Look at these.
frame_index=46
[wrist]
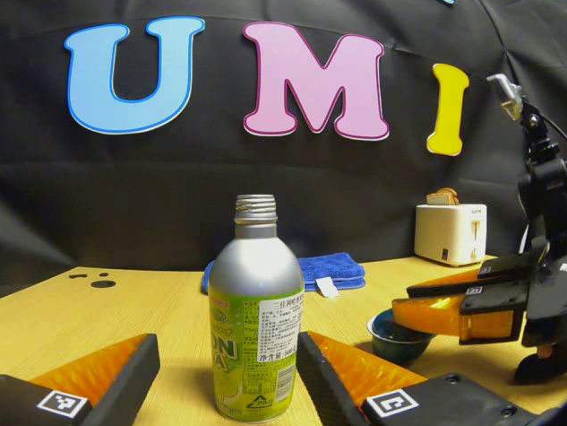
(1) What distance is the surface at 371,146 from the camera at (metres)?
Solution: 0.618m.
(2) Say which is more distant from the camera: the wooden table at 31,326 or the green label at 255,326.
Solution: The wooden table.
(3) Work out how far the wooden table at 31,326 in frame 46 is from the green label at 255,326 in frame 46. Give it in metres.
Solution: 0.347m.
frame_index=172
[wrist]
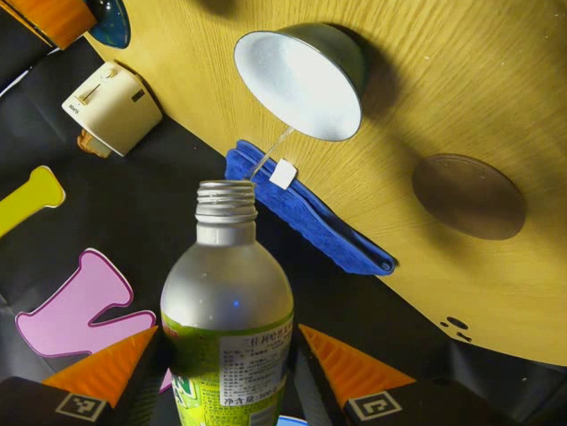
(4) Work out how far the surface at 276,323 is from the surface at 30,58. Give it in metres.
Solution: 0.746m.
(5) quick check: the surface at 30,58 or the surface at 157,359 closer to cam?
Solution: The surface at 157,359.
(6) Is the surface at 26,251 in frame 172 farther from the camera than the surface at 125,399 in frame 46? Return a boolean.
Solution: True
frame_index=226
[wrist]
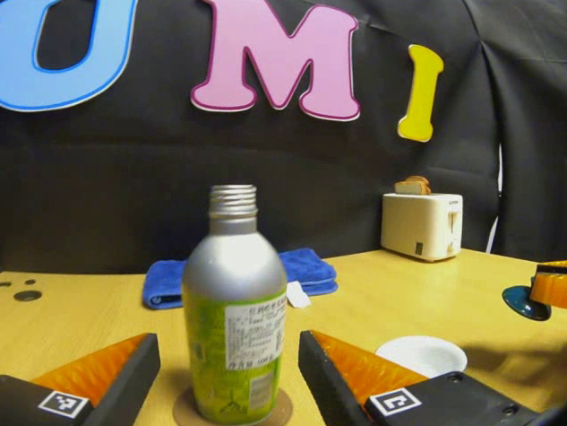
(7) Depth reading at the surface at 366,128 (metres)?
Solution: 0.593m.
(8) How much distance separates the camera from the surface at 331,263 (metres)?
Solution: 0.599m.
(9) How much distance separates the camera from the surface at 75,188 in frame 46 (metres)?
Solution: 0.476m.
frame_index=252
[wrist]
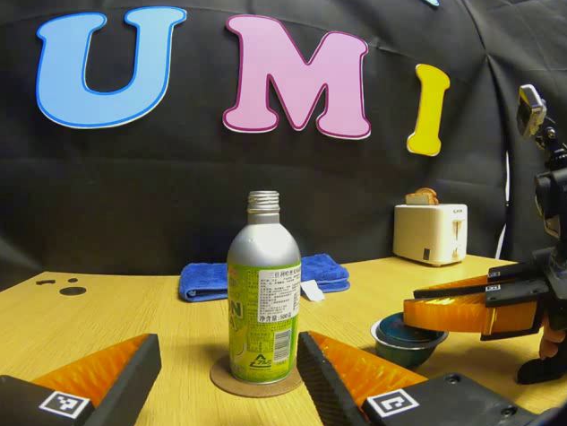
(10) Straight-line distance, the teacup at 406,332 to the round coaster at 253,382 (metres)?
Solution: 0.159m.
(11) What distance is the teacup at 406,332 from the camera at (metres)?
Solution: 0.248m.
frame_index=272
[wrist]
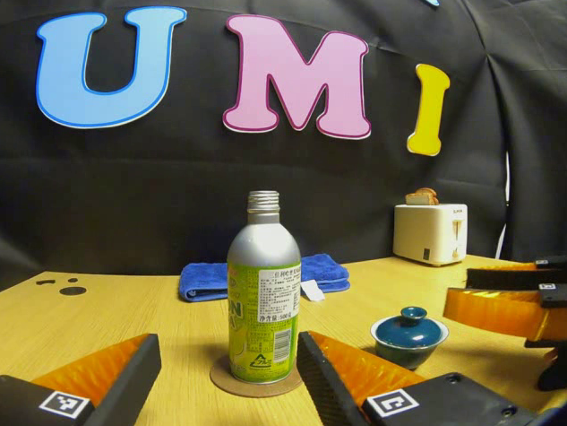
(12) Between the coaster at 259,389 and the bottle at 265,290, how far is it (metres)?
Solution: 0.119m.
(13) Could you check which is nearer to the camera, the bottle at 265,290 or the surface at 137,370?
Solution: The surface at 137,370.
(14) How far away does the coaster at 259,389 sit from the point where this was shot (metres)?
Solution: 0.225m.
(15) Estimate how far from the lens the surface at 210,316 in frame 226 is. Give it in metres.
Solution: 0.145m.
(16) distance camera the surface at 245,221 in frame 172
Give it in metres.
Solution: 0.115m.
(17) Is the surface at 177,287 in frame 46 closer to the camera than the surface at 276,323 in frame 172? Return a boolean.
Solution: False
